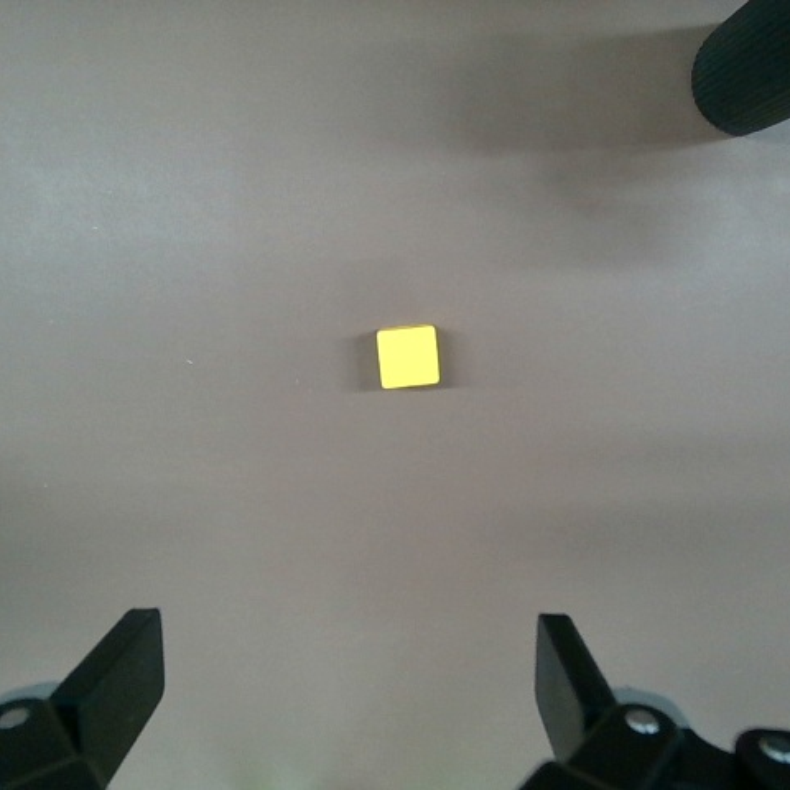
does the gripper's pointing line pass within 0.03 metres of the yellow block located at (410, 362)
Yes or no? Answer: No
